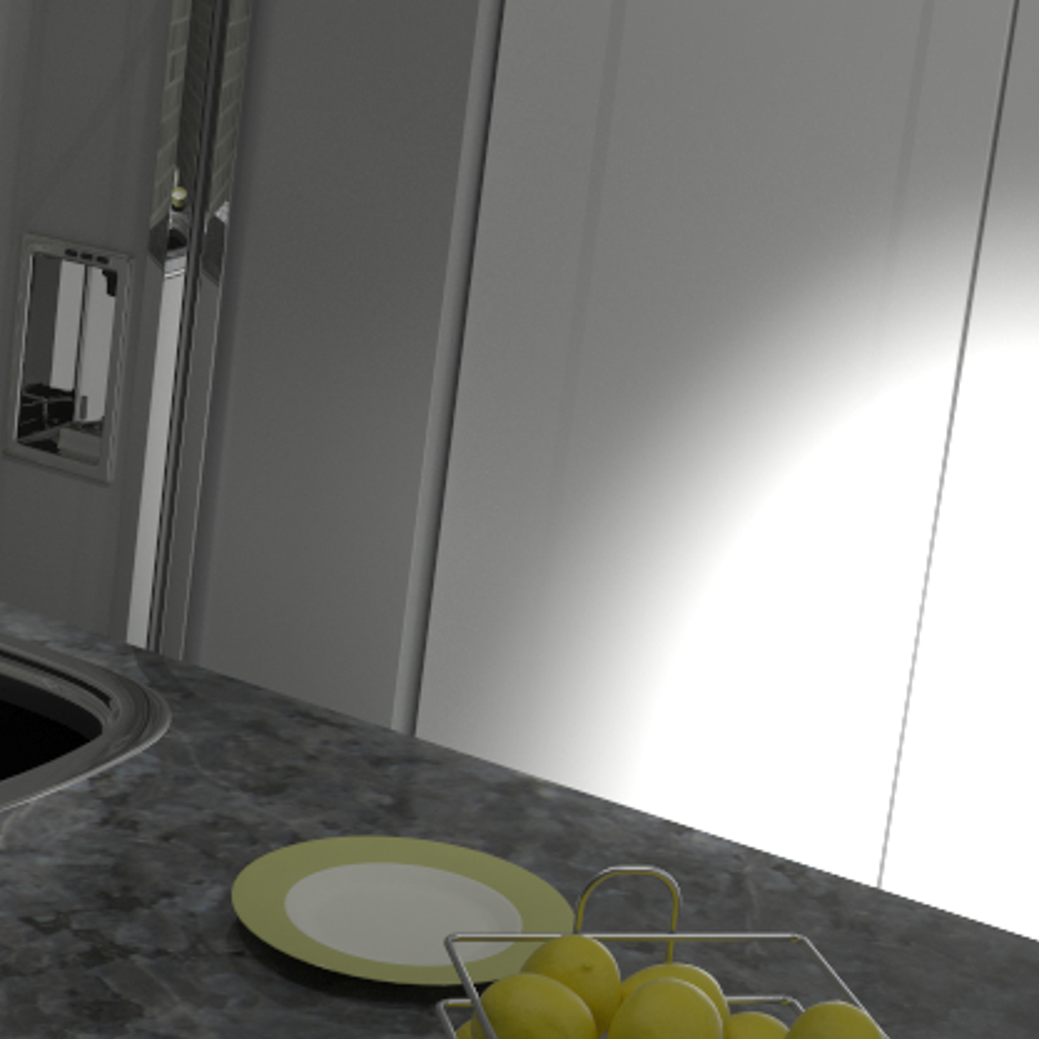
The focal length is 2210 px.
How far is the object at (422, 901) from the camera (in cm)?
139.1
